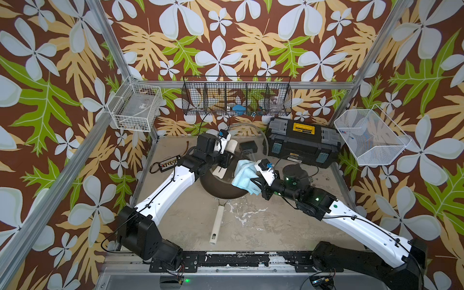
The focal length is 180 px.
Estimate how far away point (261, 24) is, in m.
0.751
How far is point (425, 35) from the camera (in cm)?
61.7
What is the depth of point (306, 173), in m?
0.521
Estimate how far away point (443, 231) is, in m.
0.548
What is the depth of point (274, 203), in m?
0.933
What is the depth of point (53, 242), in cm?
53.4
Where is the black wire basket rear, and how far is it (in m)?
(248, 96), 0.996 m
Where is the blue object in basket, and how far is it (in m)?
(239, 109), 0.966 m
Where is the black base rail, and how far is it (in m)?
(274, 261), 0.765 m
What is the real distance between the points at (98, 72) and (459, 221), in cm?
134.3
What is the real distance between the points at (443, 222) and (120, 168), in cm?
125.9
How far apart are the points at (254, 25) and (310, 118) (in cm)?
65.7
